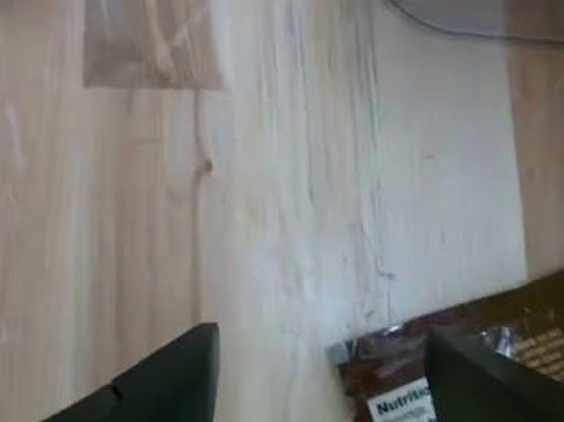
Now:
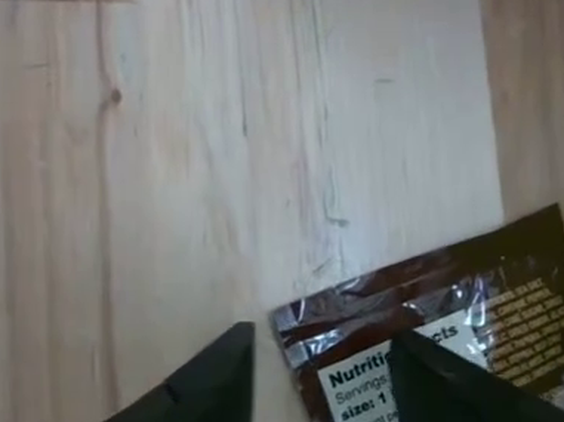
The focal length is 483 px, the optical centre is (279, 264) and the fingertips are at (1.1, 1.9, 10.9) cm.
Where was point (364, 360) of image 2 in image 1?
[406, 393]
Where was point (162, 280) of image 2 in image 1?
[241, 317]
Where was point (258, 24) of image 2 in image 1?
[324, 109]
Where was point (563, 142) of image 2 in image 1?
out of view
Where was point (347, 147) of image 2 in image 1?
[395, 213]
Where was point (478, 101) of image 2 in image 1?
[507, 176]
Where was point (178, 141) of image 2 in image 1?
[257, 204]
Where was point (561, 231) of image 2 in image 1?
out of view
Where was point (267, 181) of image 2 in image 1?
[328, 239]
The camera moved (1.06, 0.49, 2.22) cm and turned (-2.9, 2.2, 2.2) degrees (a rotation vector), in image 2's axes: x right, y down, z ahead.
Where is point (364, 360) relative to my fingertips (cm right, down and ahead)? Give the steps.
Same point in image 1: (406, 393)
Lens distortion: small
Without the rotation = (406, 393) rotated by (2.9, -2.2, -2.2) degrees = (389, 362)
Parallax in x = 389 - 364 = 25 px
Pixels from centre = 389 - 279 = 110 px
Depth = (focal length * move right - pixels from centre * move ahead) / parallax = (483 * 1.06 - 110 * 2.22) / 25 = (511.98 - 244.2) / 25 = 267.78 / 25 = 10.7 cm
Right of the camera = (x - centre x) * depth / focal length = (364 - 279) * 10.7 / 483 = 1.9 cm
Down from the camera = (y - centre y) * depth / focal length = (360 - 264) * 10.7 / 483 = 2.1 cm
Offset = (right, down, depth) - fingertips = (1.9, 2.1, 10.7) - (1.1, 1.9, 10.9) = (0.8, 0.2, -0.2) cm
Between the fingers? yes
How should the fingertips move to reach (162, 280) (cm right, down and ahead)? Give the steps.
Same point in image 1: (241, 317)
Lens distortion: small
Without the rotation = (241, 317) rotated by (2.9, -2.2, -2.2) degrees = (224, 294)
Parallax in x = 224 - 162 = 62 px
Pixels from centre = 224 - 279 = -55 px
Depth = (focal length * move right - pixels from centre * move ahead) / parallax = (483 * 1.06 - (-55) * 2.22) / 62 = (511.98 - (-122.1)) / 62 = 634.08 / 62 = 10.2 cm
Right of the camera = (x - centre x) * depth / focal length = (162 - 279) * 10.2 / 483 = -2.5 cm
Down from the camera = (y - centre y) * depth / focal length = (280 - 264) * 10.2 / 483 = 0.3 cm
Offset = (right, down, depth) - fingertips = (-2.5, 0.3, 10.2) - (1.1, 1.9, 10.9) = (-3.6, -1.6, -0.7) cm
Between the fingers? maybe
